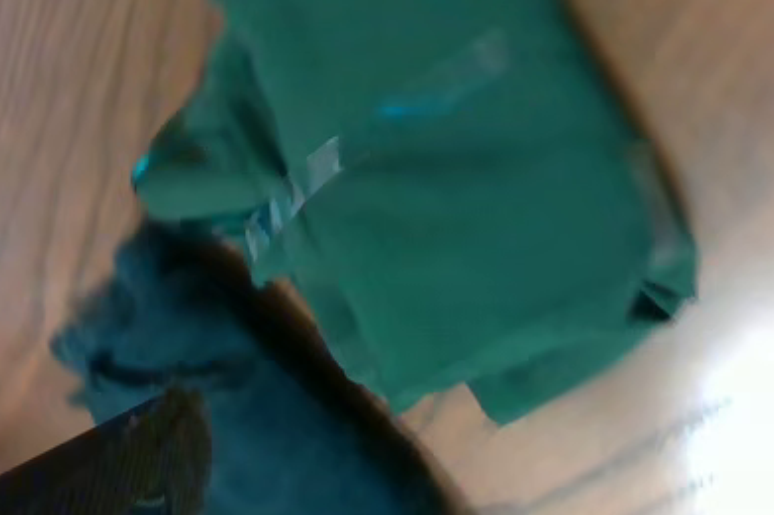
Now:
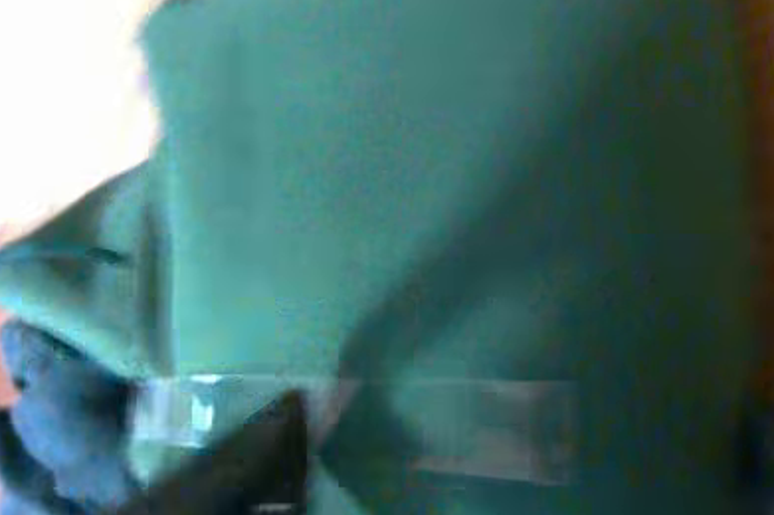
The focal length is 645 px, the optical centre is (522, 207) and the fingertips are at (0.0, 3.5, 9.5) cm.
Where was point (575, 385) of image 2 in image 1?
[501, 28]
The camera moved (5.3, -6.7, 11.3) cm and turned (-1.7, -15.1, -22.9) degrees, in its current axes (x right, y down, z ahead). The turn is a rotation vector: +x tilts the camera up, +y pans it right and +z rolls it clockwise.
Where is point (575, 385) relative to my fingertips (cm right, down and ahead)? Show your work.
Match in image 1: (501, 28)
Lens distortion: small
Corrected for the turn = (501, 28) rotated by (1.7, 15.1, 22.9) degrees = (750, 41)
Shift in y = 41 − 385 = -344 px
Pixels from centre = 41 − 207 = -166 px
Depth = (focal length × move down − pixels from centre × move ahead) ÷ shift = (645 × (-6.7) − (-166) × 11.3) ÷ (-344) = (-4321.5 − (-1875.8)) ÷ (-344) = -2445.7 ÷ (-344) = 7.1 cm
Right of the camera = (x − centre x) × depth ÷ focal length = (575 − 522) × 7.1 ÷ 645 = 0.6 cm
Down from the camera = (y − centre y) × depth ÷ focal length = (385 − 207) × 7.1 ÷ 645 = 2.0 cm
Offset = (right, down, depth) − fingertips = (0.6, 2.0, 7.1) − (0.0, 3.5, 9.5) = (0.6, -1.5, -2.4) cm
Between the fingers? no
